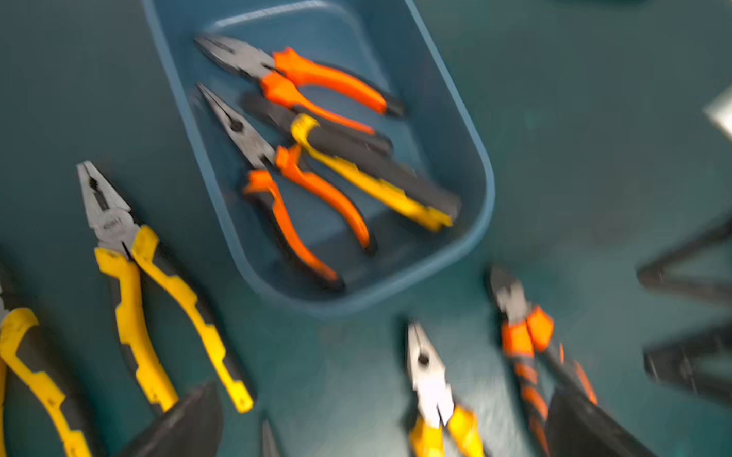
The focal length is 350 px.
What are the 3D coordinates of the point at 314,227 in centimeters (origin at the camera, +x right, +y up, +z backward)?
(-3.7, 0.1, -25.7)

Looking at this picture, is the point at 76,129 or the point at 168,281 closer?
the point at 168,281

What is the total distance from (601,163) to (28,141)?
455mm

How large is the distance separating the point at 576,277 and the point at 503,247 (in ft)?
0.232

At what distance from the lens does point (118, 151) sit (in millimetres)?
247

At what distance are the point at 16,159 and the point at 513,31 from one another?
16.20 inches

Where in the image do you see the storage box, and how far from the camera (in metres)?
(483, 170), 0.219 metres

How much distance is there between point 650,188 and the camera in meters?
0.322

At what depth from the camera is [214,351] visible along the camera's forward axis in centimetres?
21.9

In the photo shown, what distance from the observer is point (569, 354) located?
27.4cm

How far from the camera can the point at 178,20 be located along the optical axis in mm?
243

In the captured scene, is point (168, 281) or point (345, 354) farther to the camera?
point (345, 354)

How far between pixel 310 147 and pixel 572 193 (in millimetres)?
237

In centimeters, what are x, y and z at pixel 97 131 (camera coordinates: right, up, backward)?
(-18.3, 6.3, -24.7)

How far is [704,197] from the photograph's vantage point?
1.093ft

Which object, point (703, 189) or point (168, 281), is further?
point (703, 189)

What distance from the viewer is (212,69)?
26.6cm

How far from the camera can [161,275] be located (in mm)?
222
